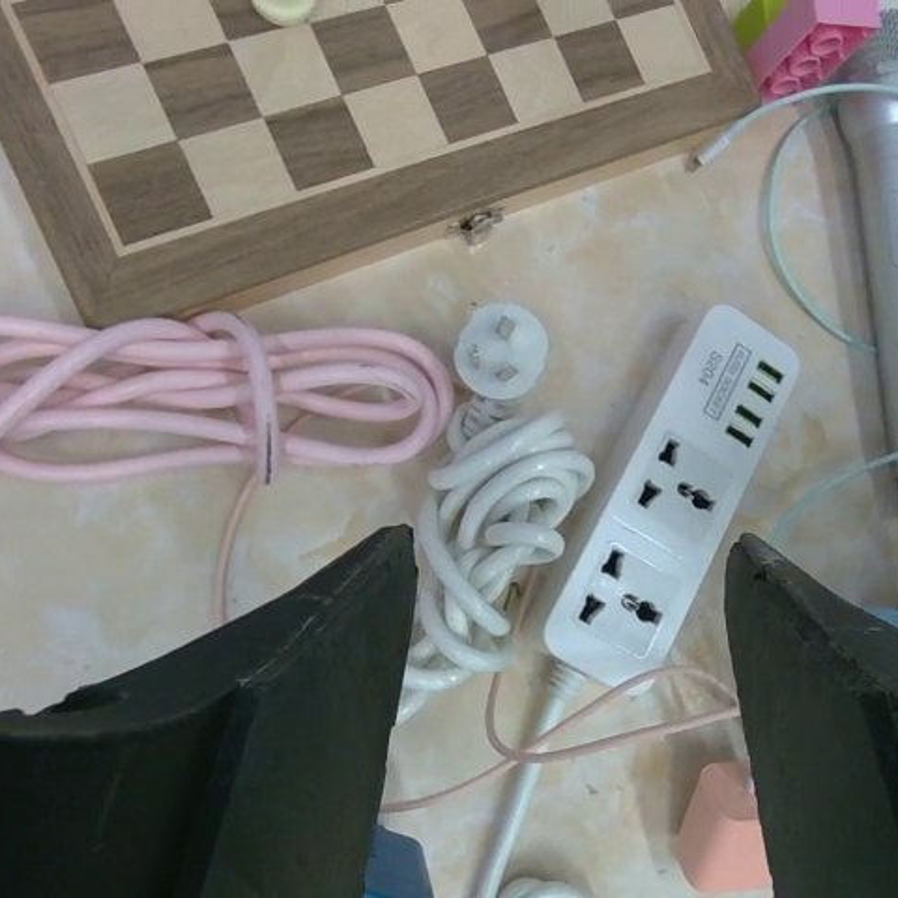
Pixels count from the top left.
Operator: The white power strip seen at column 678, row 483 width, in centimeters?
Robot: 5.3
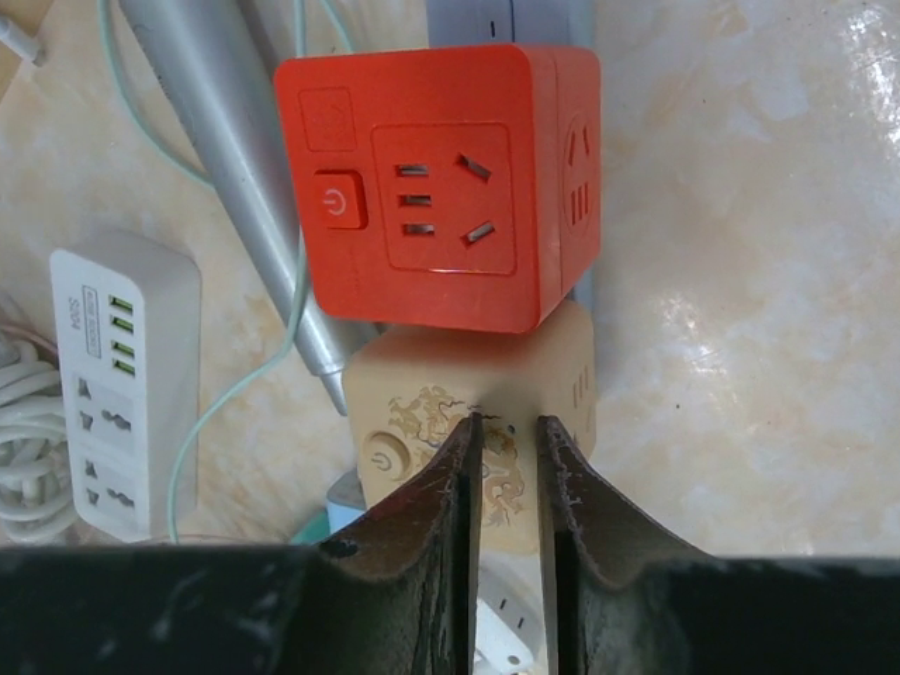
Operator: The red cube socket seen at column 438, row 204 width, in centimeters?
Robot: 7.5
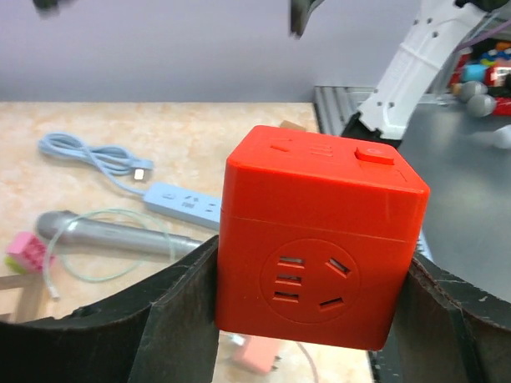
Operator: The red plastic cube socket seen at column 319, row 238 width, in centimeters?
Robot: 5.7
